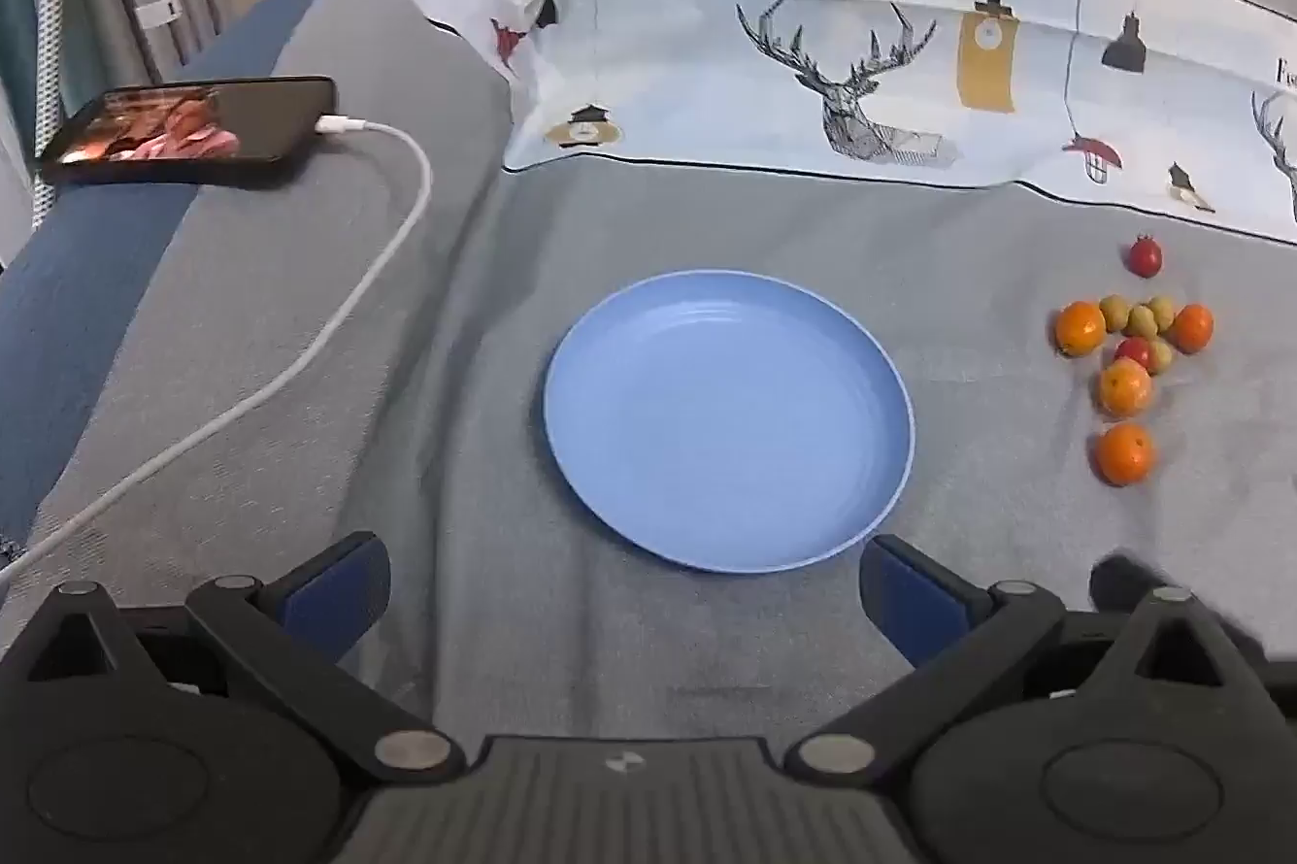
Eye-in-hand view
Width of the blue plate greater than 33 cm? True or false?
False
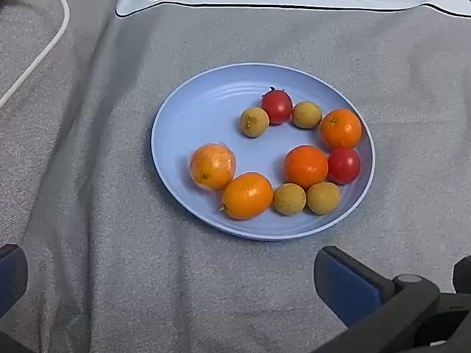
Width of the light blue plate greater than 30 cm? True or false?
False
